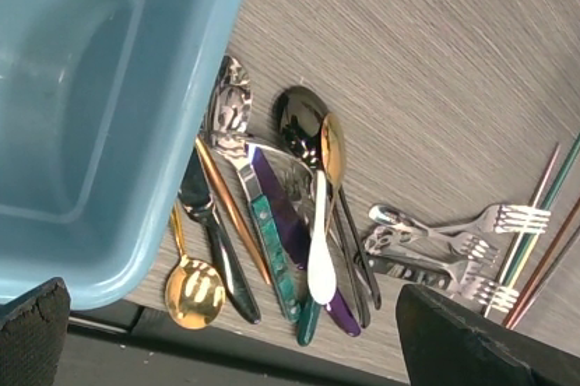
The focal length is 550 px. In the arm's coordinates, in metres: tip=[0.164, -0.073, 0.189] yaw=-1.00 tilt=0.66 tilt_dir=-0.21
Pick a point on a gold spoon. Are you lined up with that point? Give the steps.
Gold spoon: pixel (194, 290)
Where the gripper would land if lowered vertically: (134, 193)
Error right in the picture ≈ 0.058 m
Error up in the picture ≈ -0.102 m
Picture right, in the arm's axes = (cos(yaw), sin(yaw)) = (cos(-1.00), sin(-1.00)) = (0.540, -0.841)
Picture up, in the arm's axes = (-sin(yaw), cos(yaw)) = (0.841, 0.540)
Move = error right · picture right + error up · picture up = 0.058 · (0.540, -0.841) + (-0.102) · (0.841, 0.540) = (-0.054, -0.104) m
Target = tip + move = (0.164, -0.073) + (-0.054, -0.104) = (0.110, -0.177) m
Distance to move = √((-0.054)² + (-0.104)²) = 0.117 m
Lined up (within 0.02 m)? 0.117 ≥ 0.02, so no
